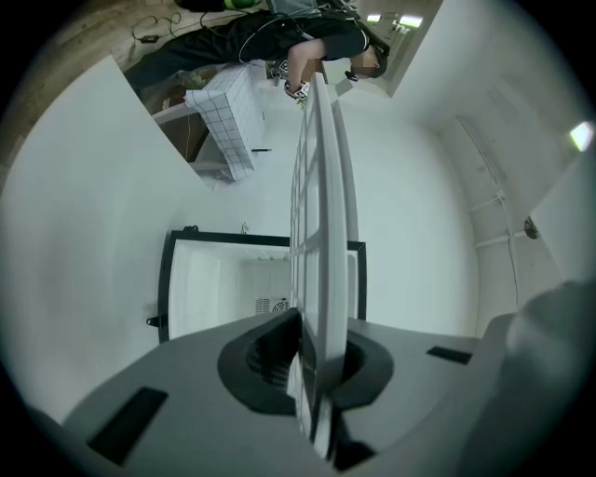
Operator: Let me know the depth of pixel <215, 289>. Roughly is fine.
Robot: 44 cm
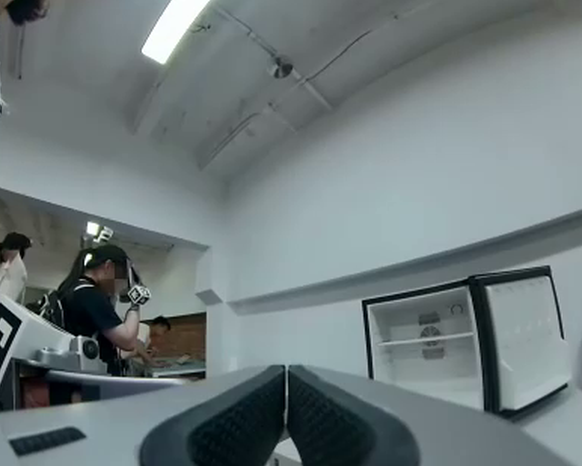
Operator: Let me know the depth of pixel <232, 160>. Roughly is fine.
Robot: 275 cm
